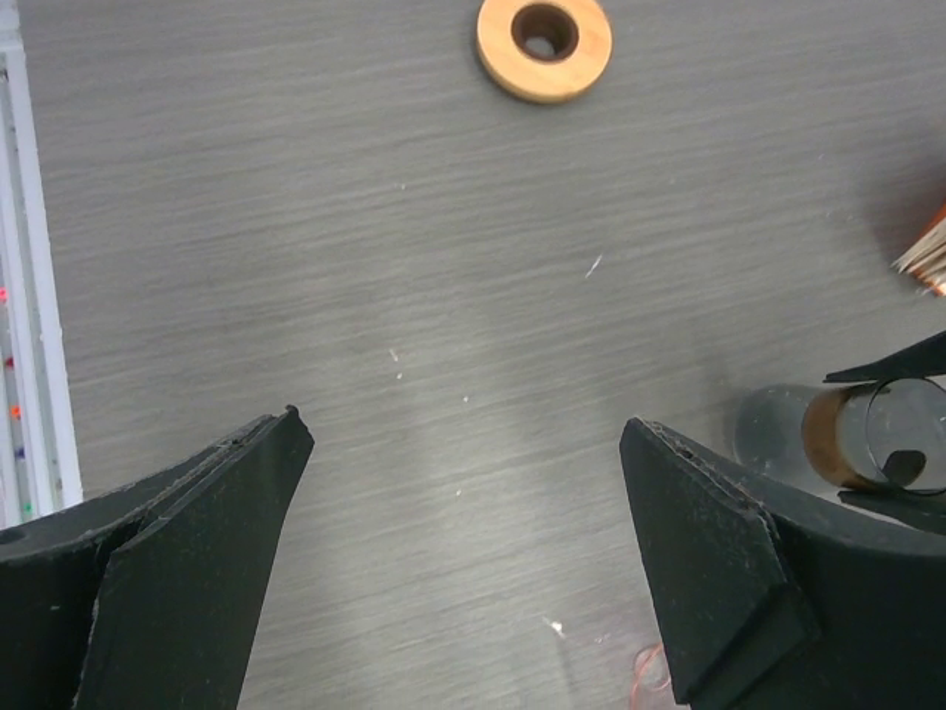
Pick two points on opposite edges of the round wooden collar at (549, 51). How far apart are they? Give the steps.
Real size ~ 11.7 cm
Edges: (479, 51), (611, 51)
Apparent size = 611 - 479 = 132 px
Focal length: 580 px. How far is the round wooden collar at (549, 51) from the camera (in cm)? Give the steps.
Distance from the camera = focal length * real size / apparent size = 580 * 11.7 / 132 = 51.4 cm
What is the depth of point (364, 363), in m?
0.461
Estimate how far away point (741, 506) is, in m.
0.088
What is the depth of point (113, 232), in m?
0.456
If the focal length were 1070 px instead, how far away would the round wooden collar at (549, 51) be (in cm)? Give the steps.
Distance from the camera = focal length * real size / apparent size = 1070 * 11.7 / 132 = 94.8 cm
